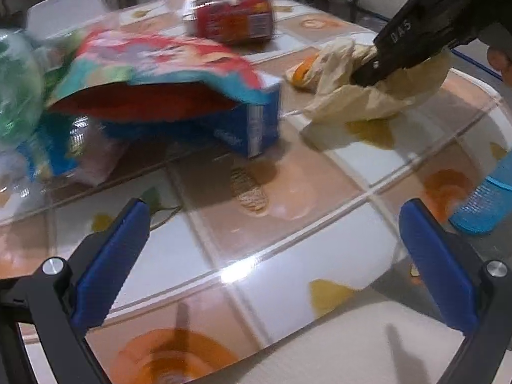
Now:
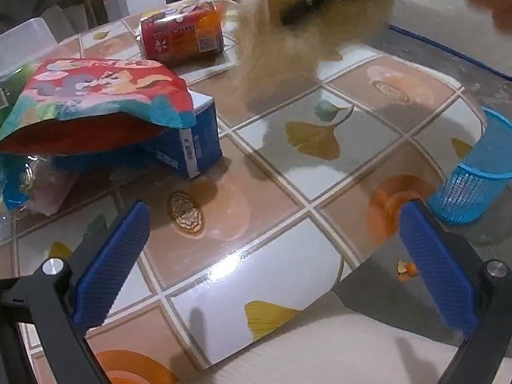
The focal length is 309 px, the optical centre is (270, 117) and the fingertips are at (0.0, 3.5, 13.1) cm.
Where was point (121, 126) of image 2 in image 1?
[190, 97]
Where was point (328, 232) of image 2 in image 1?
[387, 217]
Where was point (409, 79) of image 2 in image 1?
[452, 83]
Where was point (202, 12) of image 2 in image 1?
out of view
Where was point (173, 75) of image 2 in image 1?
[236, 54]
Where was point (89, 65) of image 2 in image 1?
[145, 37]
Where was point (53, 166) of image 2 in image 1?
[105, 134]
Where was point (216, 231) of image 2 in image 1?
[280, 209]
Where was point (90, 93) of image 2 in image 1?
[158, 62]
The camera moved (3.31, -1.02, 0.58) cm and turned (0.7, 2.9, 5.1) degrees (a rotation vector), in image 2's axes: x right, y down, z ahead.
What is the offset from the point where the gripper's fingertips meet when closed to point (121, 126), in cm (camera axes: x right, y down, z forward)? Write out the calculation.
Same point in image 1: (190, 97)
Lens distortion: too large to triangulate
Depth ~ 16.3 cm
Right of the camera ~ -8.6 cm
Down from the camera ~ 0.5 cm
From the fingertips = (right, down, depth) - fingertips = (-8.6, 0.5, 16.3) - (0.0, 3.5, 13.1) = (-8.6, -3.0, 3.2) cm
Would the fingertips close on that exact spot? no
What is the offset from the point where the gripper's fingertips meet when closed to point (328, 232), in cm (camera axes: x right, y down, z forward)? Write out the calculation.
Same point in image 1: (387, 217)
Lens distortion: too large to triangulate
Depth ~ 16.9 cm
Right of the camera ~ 3.4 cm
Down from the camera ~ 6.7 cm
From the fingertips = (right, down, depth) - fingertips = (3.4, 6.7, 16.9) - (0.0, 3.5, 13.1) = (3.4, 3.2, 3.8) cm
Would the fingertips close on that exact spot? no
